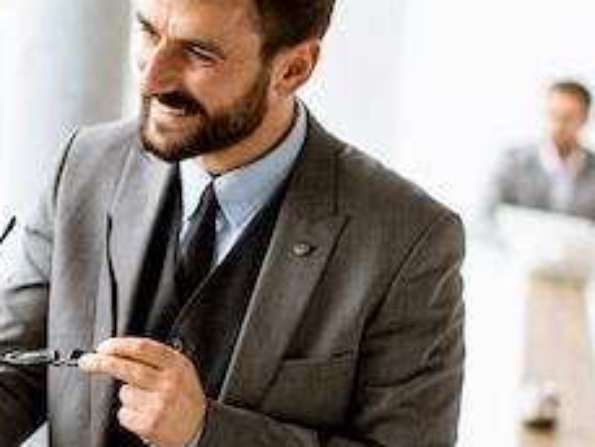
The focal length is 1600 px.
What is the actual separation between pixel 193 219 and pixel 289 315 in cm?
20

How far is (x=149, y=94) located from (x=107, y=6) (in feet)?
10.3

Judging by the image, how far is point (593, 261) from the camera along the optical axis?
234 inches

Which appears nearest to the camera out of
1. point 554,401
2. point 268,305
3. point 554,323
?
point 268,305

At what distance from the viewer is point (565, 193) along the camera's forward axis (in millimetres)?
6545

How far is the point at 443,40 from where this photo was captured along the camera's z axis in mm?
7920

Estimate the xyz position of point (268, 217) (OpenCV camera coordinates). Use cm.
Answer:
(-4, -1, 207)

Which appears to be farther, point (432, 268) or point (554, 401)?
point (554, 401)

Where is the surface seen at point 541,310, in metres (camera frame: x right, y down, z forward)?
(0.82, 0.29, 5.42)

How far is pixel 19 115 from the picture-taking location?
16.9 ft

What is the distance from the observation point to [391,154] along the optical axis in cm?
802

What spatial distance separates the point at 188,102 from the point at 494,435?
7.05 ft

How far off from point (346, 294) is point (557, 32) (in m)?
5.99

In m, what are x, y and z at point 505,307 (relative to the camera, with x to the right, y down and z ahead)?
(0.70, 0.28, 5.39)

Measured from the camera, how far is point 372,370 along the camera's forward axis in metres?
2.03

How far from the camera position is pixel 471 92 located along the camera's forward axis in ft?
26.0

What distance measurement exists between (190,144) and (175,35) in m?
0.13

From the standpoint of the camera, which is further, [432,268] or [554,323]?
[554,323]

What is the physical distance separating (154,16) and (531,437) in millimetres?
2229

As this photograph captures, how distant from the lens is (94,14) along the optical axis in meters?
5.05

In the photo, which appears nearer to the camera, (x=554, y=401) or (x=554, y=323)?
(x=554, y=401)

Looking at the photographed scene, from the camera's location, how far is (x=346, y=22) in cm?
777

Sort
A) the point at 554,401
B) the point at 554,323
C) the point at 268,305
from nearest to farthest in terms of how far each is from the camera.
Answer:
the point at 268,305 → the point at 554,401 → the point at 554,323
